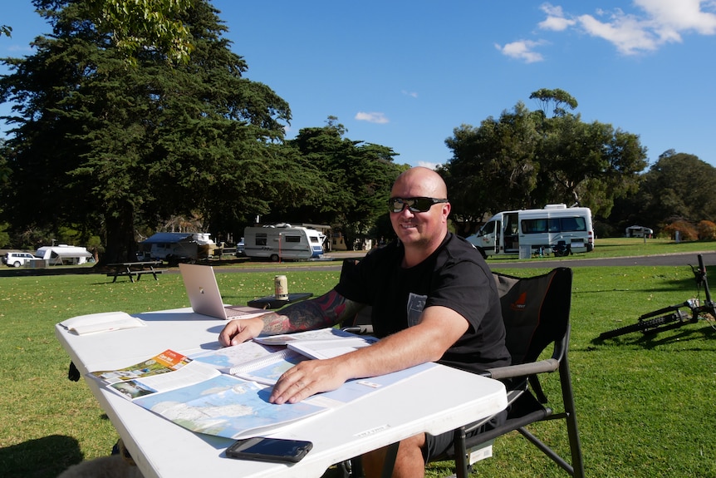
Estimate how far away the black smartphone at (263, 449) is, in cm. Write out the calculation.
Opposite edges: (228, 448), (307, 454)
Physical size across the view: about 16.7 cm
Apparent size = sqrt((307 - 228)^2 + (454 - 448)^2) = 79 px
Focal length: about 560 px
Depth = focal length * physical size / apparent size = 560 * 16.7 / 79 = 118.4 cm
